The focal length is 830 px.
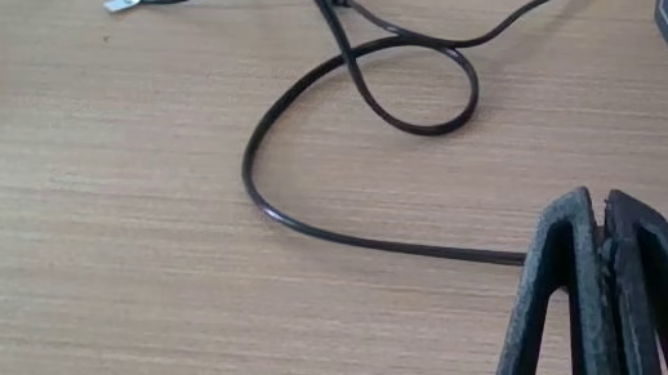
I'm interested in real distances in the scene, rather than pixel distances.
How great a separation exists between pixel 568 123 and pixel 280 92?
0.391 feet

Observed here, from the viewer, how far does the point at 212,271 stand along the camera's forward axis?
0.291 meters

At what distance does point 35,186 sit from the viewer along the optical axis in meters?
0.339

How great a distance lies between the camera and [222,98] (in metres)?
0.362

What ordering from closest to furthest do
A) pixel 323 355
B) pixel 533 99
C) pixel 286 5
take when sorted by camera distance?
pixel 323 355 < pixel 533 99 < pixel 286 5

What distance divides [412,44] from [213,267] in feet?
0.462

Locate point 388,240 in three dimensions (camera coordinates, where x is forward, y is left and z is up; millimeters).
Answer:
(290, -19, -18)

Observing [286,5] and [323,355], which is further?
[286,5]

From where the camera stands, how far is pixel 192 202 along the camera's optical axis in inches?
12.52

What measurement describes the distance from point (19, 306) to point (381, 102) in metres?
0.149

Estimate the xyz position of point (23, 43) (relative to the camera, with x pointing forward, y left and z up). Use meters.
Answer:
(0.414, 0.132, 0.063)

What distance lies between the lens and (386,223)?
0.295m

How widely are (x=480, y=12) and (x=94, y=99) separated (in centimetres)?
16.9

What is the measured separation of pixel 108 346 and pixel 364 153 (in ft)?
0.368

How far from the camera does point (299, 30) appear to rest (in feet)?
1.287

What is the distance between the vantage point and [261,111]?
353 millimetres

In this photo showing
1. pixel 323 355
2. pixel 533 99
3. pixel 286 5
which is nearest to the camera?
pixel 323 355

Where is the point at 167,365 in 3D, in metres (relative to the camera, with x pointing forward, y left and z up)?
(0.264, 0.048, -0.054)

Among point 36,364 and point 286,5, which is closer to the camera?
point 36,364

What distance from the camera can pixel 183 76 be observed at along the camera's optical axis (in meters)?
0.377

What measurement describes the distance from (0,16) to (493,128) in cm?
24.3

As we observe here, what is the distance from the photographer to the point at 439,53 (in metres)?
0.366
